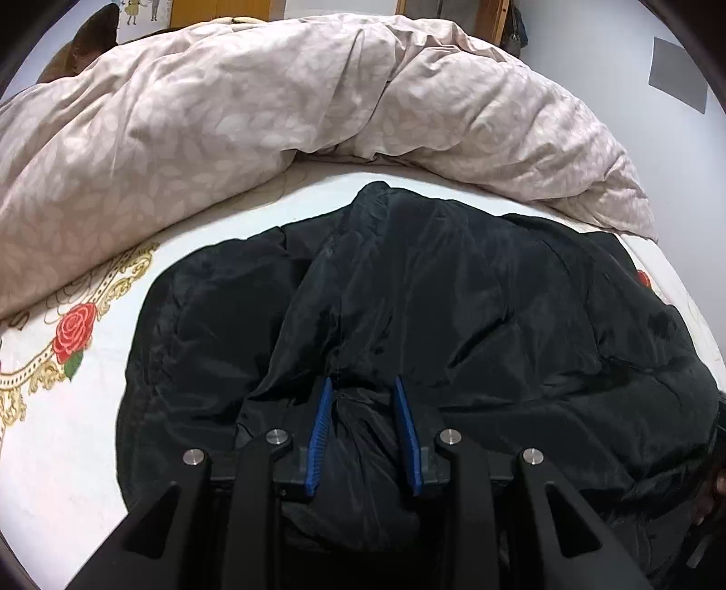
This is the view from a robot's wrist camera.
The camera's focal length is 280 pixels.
What distance separates pixel (214, 195) from the camera?
A) 24.3 centimeters B) 51.7 centimeters
Answer:
A
From this vantage point, how far off is the glossy black padded jacket at pixel (453, 309)?
A) 3.5 centimeters B) 21.2 centimeters C) 11.7 centimeters D) 6.4 centimeters
Answer:
C
How far apart, point to point, are pixel (344, 508) and the glossy black padded jacket at pixel (453, 309)?
A) 5.8 centimeters B) 3.7 centimeters C) 9.0 centimeters D) 14.0 centimeters
Answer:
C
Estimate the distance between the camera and pixel (305, 408).
A) 8.8 centimeters B) 18.4 centimeters
Answer:
A
Distance, pixel (305, 408) to pixel (268, 331)?
A) 18.1 centimeters B) 8.4 centimeters C) 3.9 centimeters
Answer:
C
Quick one: depth of pixel (268, 331)?
A) 11.1 centimeters B) 5.1 centimeters
Answer:
A
Quick one: depth of pixel (344, 508)?
A) 15.5 centimeters B) 33.2 centimeters C) 3.4 centimeters D) 7.2 centimeters
Answer:
D
